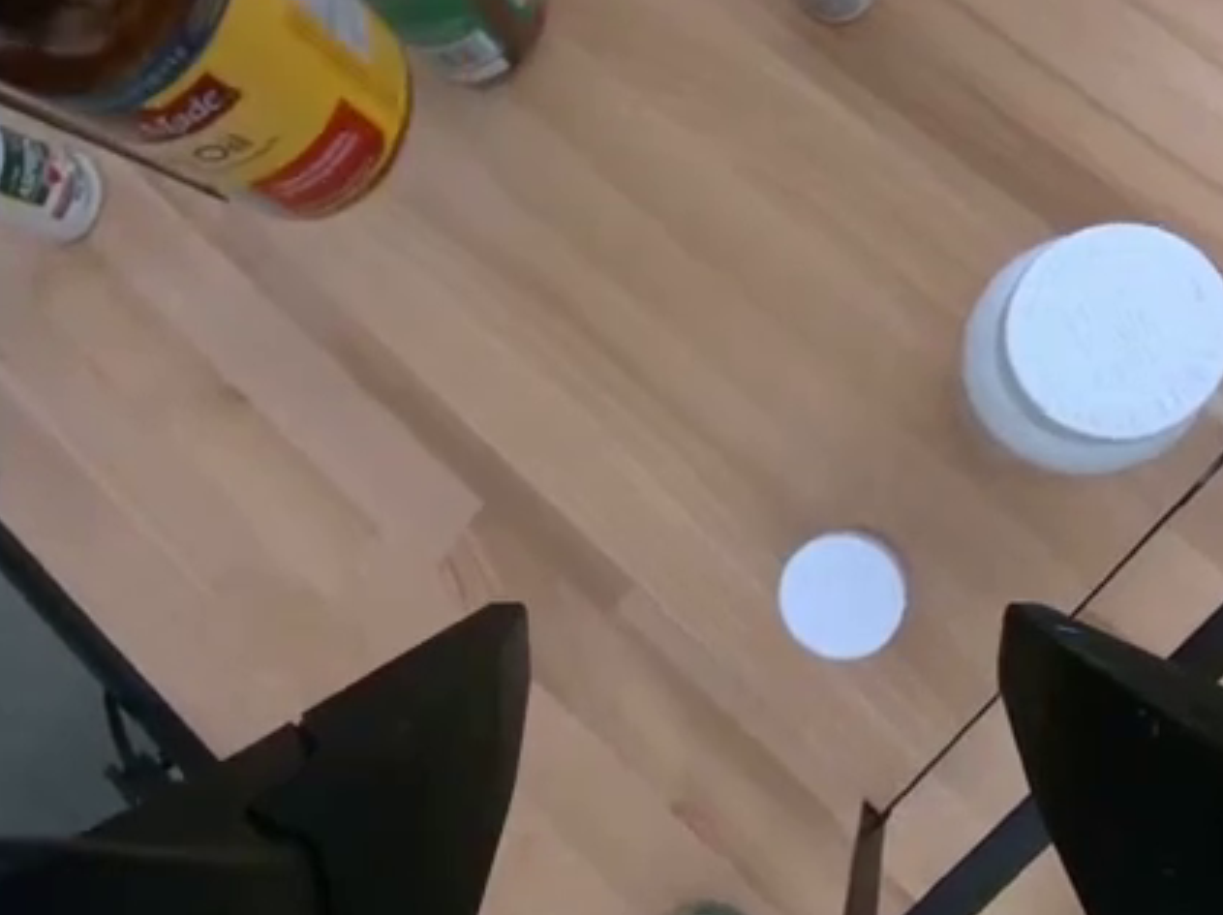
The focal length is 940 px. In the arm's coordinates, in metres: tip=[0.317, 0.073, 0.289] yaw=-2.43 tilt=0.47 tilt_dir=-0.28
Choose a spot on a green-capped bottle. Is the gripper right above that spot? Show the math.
Green-capped bottle: pixel (457, 1)
Where the gripper would land: (888, 558)
Offset right in the picture ≈ -0.155 m
Offset up in the picture ≈ 0.202 m
Picture right, in the arm's axes = (cos(yaw), sin(yaw)) = (cos(-2.43), sin(-2.43)) = (-0.757, -0.653)
Picture up, in the arm's axes = (-sin(yaw), cos(yaw)) = (0.653, -0.757)
Move = offset right * picture right + offset up * picture up = -0.155 * (-0.757, -0.653) + 0.202 * (0.653, -0.757) = (0.249, -0.052) m
Goal = tip + move = (0.317, 0.073) + (0.249, -0.052) = (0.566, 0.021) m
Length of the move = sqrt(0.249^2 + (-0.052)^2) = 0.254 m
Lined up (within 0.02 m)? 0.254 >= 0.02, so no
